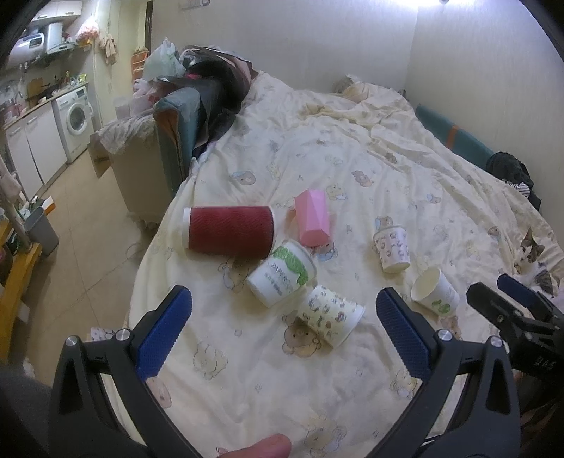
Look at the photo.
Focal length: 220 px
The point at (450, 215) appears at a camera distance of 50.0 cm.
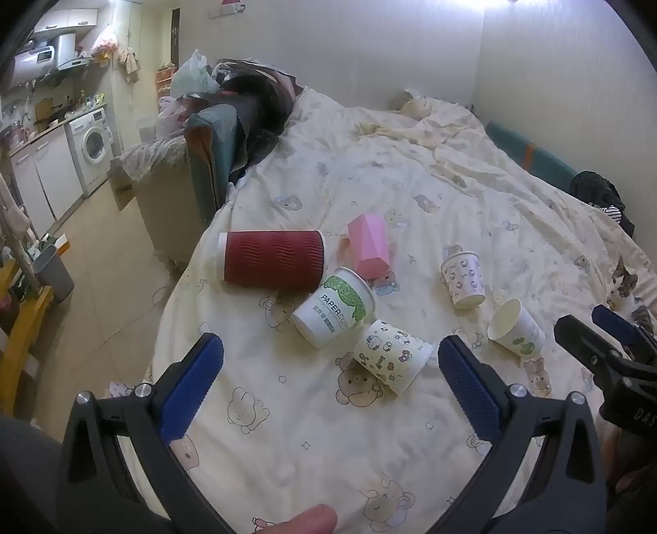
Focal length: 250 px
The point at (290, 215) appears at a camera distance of 43.2 cm.
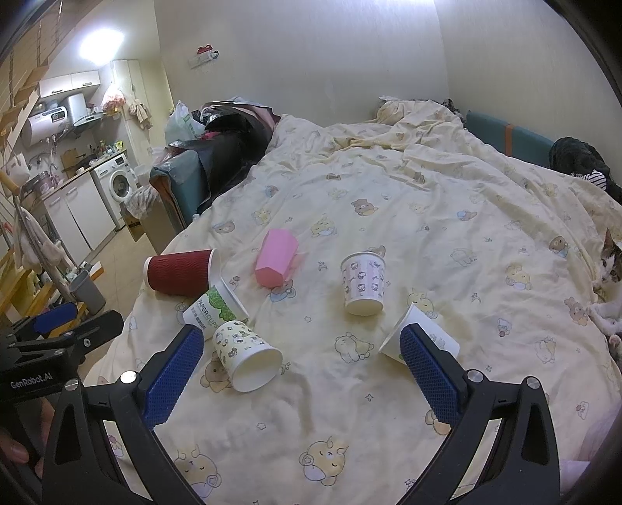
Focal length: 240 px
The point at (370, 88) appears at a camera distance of 127.2 cm.
